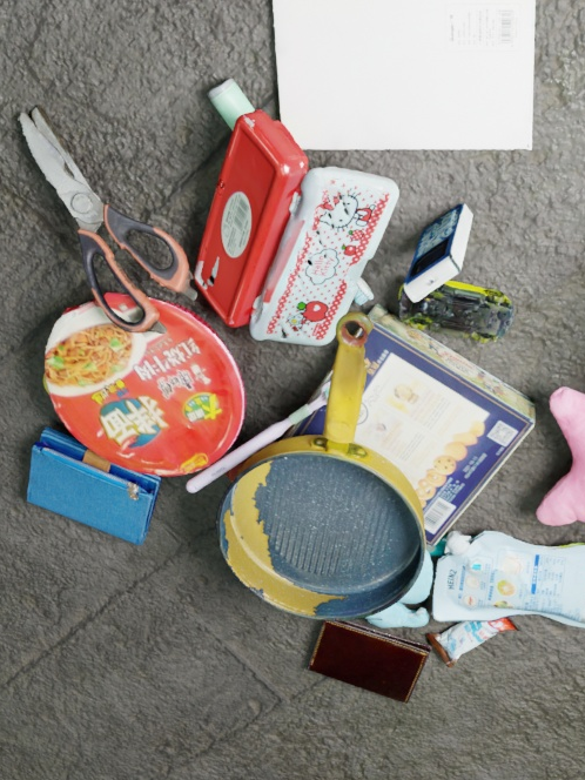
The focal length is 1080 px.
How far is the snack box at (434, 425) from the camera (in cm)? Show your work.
Opposite edges: (368, 310), (525, 438)
Physical size ~ 19.2 cm
Apparent size = sqrt((525 - 368)**2 + (438 - 310)**2) = 203 px
Depth = focal length * physical size / apparent size = 1080 * 19.2 / 203 = 102.1 cm
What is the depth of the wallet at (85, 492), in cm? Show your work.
Opposite edges: (30, 461), (153, 509)
Physical size ~ 13.8 cm
Apparent size = sqrt((153 - 30)**2 + (509 - 461)**2) = 132 px
Depth = focal length * physical size / apparent size = 1080 * 13.8 / 132 = 112.9 cm
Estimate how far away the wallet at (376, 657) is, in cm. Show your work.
Opposite edges: (316, 639), (420, 675)
Physical size ~ 12.2 cm
Apparent size = sqrt((420 - 316)**2 + (675 - 639)**2) = 110 px
Depth = focal length * physical size / apparent size = 1080 * 12.2 / 110 = 119.8 cm
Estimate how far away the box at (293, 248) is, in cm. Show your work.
Opposite edges: (333, 166), (253, 337)
Physical size ~ 16.0 cm
Apparent size = sqrt((333 - 253)**2 + (337 - 166)**2) = 189 px
Depth = focal length * physical size / apparent size = 1080 * 16.0 / 189 = 91.4 cm
